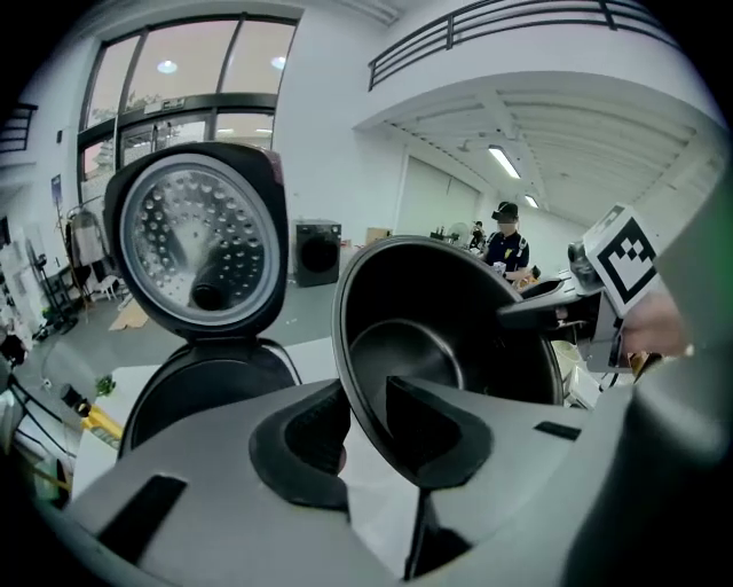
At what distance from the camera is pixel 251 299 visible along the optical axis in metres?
0.223

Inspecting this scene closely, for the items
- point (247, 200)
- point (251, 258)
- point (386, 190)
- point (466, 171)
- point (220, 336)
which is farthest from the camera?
point (466, 171)

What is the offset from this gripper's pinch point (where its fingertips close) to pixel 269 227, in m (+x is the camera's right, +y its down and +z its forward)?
(-0.120, -0.128, 0.064)

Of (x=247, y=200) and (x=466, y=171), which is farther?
(x=466, y=171)

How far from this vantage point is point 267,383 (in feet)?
0.718

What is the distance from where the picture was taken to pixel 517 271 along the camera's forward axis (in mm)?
1216

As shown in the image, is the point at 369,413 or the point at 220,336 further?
the point at 220,336

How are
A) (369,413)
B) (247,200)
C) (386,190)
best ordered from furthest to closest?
(386,190), (247,200), (369,413)

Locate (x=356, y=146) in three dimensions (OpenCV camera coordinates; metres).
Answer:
(-0.189, -2.408, 2.330)

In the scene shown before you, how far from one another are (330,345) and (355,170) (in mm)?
3008

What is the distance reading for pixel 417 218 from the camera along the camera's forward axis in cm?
371.9

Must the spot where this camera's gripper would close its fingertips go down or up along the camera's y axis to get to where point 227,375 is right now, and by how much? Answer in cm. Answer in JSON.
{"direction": "down", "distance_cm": 8.2}

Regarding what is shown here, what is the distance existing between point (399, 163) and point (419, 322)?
12.069 ft

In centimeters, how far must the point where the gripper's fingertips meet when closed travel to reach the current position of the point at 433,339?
8.2

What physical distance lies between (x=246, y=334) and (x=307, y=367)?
0.806 ft

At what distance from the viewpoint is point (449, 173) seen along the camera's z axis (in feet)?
11.420

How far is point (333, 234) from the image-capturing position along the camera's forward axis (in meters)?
2.164

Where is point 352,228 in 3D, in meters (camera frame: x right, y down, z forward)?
(-0.296, -1.184, 3.057)

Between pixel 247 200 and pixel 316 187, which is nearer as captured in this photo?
pixel 247 200

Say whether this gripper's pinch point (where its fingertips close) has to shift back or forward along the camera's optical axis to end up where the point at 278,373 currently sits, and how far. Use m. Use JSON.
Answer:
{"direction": "forward", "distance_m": 0.112}

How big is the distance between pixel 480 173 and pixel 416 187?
2192 mm

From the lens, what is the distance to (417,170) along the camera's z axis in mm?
3137

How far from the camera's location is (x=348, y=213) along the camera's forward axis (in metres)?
2.877

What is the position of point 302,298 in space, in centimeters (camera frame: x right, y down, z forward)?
(-81.5, 6.9, 208.0)

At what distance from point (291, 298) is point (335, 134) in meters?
2.558

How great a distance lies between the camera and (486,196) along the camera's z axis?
14.165 feet

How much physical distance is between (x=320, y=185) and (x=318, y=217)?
51.5 centimetres
